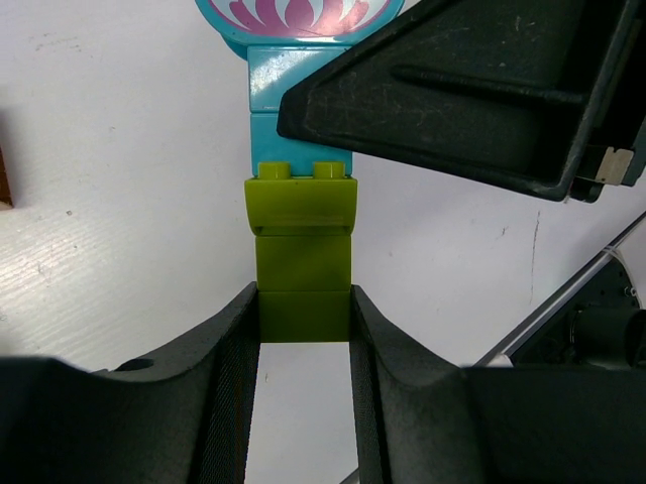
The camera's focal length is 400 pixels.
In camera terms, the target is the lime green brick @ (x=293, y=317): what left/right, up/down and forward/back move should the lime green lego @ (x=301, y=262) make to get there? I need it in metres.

0.003 m left / 0.019 m down / 0.005 m forward

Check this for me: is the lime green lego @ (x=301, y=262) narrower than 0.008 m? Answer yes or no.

No

